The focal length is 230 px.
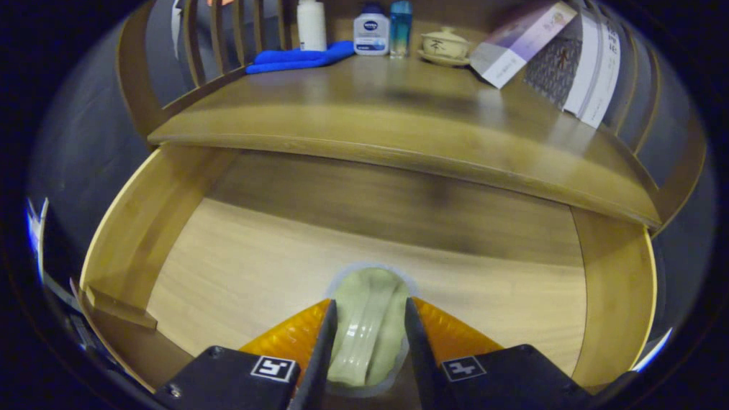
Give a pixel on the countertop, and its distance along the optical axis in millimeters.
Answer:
(373, 112), 146 millimeters

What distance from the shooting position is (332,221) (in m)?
0.225

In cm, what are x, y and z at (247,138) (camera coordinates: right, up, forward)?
(-7.7, 5.0, 13.3)

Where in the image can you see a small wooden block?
(119, 309)

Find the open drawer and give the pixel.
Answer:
[120,235]

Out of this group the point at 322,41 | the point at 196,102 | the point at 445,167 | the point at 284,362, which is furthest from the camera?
the point at 322,41

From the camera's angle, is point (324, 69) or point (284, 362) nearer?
point (284, 362)

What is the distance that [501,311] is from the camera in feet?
0.520

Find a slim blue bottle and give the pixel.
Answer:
[400, 28]

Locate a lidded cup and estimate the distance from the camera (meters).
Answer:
(446, 44), 0.242 meters

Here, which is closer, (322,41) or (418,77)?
(418,77)

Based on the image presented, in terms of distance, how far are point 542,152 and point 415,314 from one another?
0.149 m

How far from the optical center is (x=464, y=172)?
0.113 metres

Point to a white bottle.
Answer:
(371, 32)

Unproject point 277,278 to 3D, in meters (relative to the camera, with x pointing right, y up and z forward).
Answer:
(-0.078, -0.074, 0.186)

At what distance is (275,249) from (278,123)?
0.431 feet

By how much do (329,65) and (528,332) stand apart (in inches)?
16.90

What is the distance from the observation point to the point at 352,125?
13.4cm

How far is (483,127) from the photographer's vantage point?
13.8 centimetres

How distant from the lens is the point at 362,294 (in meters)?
0.146

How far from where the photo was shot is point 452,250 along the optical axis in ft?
0.662

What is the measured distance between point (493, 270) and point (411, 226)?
95 mm

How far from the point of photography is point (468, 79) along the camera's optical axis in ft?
0.769
